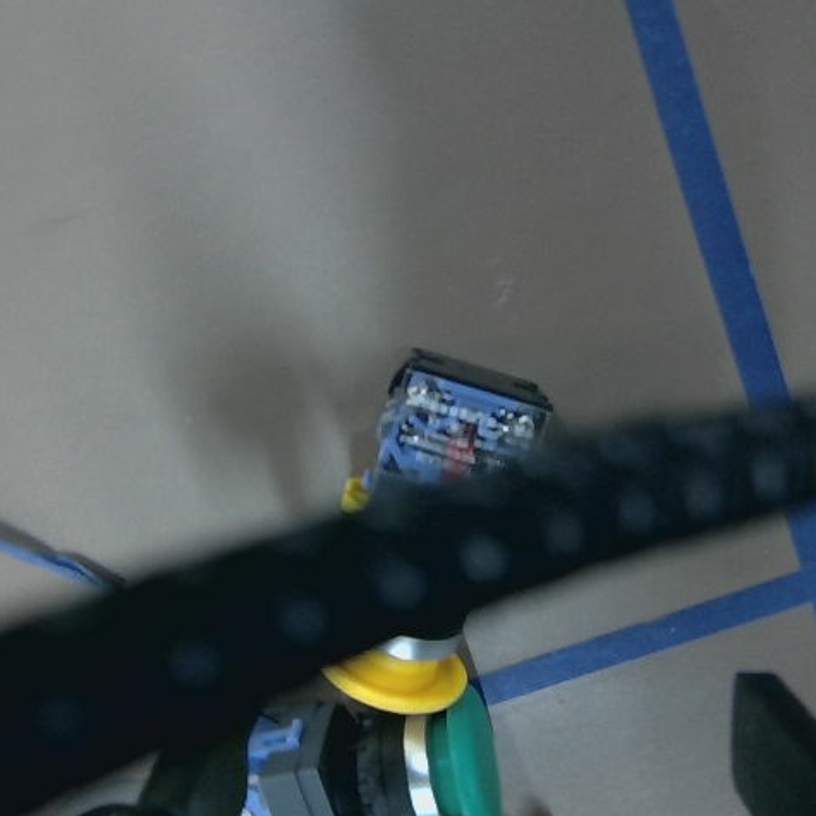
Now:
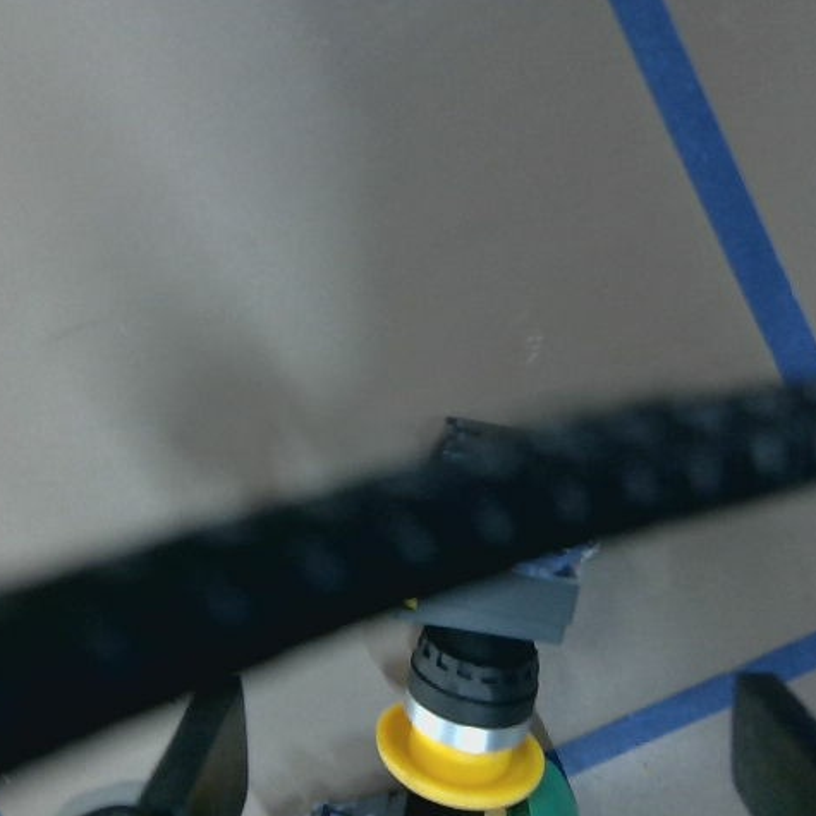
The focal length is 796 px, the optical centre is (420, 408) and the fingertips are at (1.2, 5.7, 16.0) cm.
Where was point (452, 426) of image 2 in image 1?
[417, 355]
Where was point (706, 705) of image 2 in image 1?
[625, 651]
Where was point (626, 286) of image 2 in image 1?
[597, 244]
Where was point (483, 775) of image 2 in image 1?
[409, 683]
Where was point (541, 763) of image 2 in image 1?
[464, 682]
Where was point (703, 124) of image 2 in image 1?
[687, 98]
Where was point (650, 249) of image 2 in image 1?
[624, 213]
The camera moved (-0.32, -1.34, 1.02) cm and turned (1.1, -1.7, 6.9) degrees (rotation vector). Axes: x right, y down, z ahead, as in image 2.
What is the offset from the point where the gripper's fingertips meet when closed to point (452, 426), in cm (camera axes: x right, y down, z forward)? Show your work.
Match in image 1: (417, 355)
Lens distortion: small
Corrected for the turn = (417, 355) rotated by (-1.1, 1.7, -6.9) degrees = (435, 370)
Disparity in y = 370 − 426 = -56 px
Pixels from centre = 370 − 408 = -38 px
Depth = (focal length × move down − pixels from centre × move ahead) ÷ disparity = (796 × (-1.34) − (-38) × 1.02) ÷ (-56) = (-1066.64 − (-38.76)) ÷ (-56) = -1027.88 ÷ (-56) = 18.4 cm
Right of the camera = (x − centre x) × depth ÷ focal length = (452 − 420) × 18.4 ÷ 796 = 0.7 cm
Down from the camera = (y − centre y) × depth ÷ focal length = (426 − 408) × 18.4 ÷ 796 = 0.4 cm
From the fingertips = (right, down, depth) − fingertips = (0.7, 0.4, 18.4) − (1.2, 5.7, 16.0) = (-0.5, -5.3, 2.4) cm
Would the fingertips close on that exact spot? no
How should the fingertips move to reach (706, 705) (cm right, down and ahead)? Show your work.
Match in image 1: (625, 651)
Lens distortion: small
Corrected for the turn = (625, 651) rotated by (-1.1, 1.7, -6.9) degrees = (681, 642)
Disparity in y = 642 − 705 = -63 px
Pixels from centre = 642 − 408 = 234 px
Depth = (focal length × move down − pixels from centre × move ahead) ÷ disparity = (796 × (-1.34) − 234 × 1.02) ÷ (-63) = (-1066.64 − 238.68) ÷ (-63) = -1305.32 ÷ (-63) = 20.7 cm
Right of the camera = (x − centre x) × depth ÷ focal length = (706 − 420) × 20.7 ÷ 796 = 7.4 cm
Down from the camera = (y − centre y) × depth ÷ focal length = (705 − 408) × 20.7 ÷ 796 = 7.7 cm
From the fingertips = (right, down, depth) − fingertips = (7.4, 7.7, 20.7) − (1.2, 5.7, 16.0) = (6.2, 2.0, 4.7) cm
Would the fingertips close on that exact spot? no
